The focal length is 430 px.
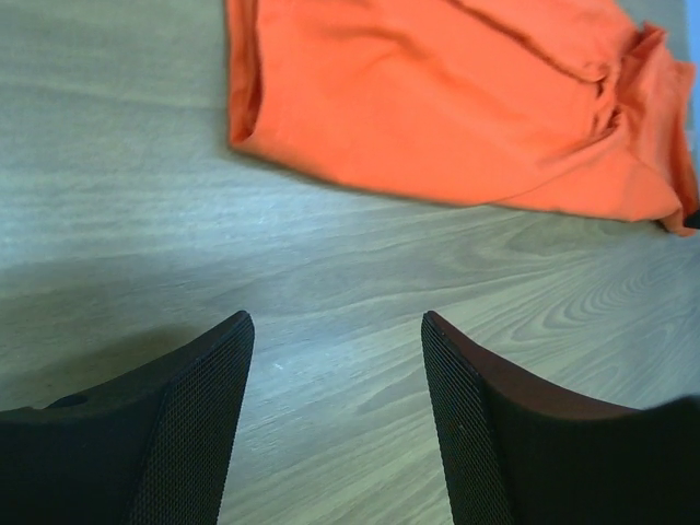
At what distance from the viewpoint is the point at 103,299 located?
14.8 cm

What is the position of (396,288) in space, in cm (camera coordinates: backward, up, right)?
(-23.6, -1.1, 2.4)

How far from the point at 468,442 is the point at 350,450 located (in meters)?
0.135

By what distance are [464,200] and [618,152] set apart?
254mm

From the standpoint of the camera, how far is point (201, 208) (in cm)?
17.0

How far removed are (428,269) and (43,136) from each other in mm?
190

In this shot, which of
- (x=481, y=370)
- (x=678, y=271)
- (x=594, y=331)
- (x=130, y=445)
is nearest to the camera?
(x=130, y=445)

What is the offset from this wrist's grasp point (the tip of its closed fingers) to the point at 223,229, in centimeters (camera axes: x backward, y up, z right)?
(-2.6, 3.2, -4.7)

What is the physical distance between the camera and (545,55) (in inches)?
13.36

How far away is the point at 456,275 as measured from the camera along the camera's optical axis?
269 mm

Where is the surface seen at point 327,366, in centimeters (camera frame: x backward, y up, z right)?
(-20.6, -4.7, -1.2)

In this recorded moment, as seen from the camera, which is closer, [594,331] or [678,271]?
[594,331]

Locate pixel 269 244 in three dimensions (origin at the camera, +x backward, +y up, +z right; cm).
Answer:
(-18.9, 1.1, -3.7)

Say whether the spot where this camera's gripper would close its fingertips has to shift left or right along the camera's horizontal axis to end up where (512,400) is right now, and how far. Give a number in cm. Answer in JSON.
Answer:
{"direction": "right", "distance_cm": 3.3}

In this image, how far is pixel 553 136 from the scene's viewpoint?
1.110ft

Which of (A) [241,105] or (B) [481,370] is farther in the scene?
(A) [241,105]

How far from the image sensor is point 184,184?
16.6 centimetres

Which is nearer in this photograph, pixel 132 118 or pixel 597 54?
pixel 132 118

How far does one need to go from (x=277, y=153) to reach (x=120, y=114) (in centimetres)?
5.9

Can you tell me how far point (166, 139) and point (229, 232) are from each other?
1.67 inches

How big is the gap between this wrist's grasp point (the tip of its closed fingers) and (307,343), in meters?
0.055

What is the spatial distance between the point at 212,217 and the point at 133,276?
3.8 centimetres

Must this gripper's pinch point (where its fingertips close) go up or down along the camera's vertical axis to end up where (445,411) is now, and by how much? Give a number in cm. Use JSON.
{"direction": "down", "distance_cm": 2.2}

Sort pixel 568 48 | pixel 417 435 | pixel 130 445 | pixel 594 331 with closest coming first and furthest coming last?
pixel 130 445 < pixel 417 435 < pixel 568 48 < pixel 594 331

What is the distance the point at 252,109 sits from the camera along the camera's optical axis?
17.8cm

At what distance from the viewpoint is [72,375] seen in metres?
0.142

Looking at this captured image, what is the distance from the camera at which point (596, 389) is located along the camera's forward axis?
391mm
